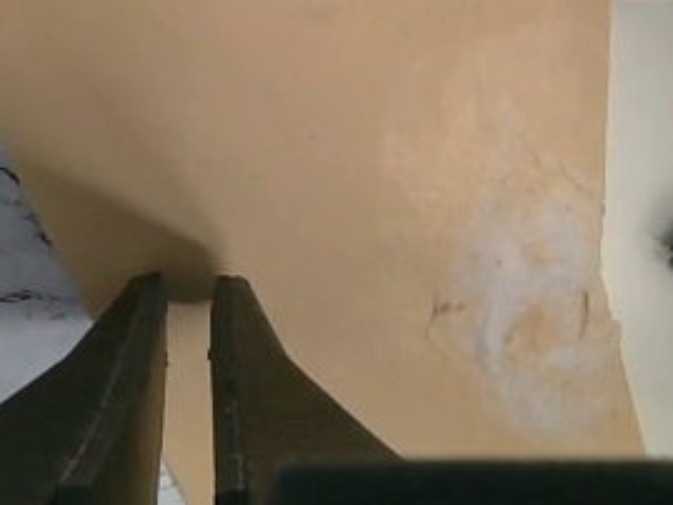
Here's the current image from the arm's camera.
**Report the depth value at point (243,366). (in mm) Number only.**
106

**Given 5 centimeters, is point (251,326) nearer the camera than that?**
no

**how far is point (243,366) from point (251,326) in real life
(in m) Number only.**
0.016

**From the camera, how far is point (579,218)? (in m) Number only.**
0.169

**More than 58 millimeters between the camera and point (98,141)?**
yes

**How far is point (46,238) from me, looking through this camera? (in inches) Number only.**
5.5

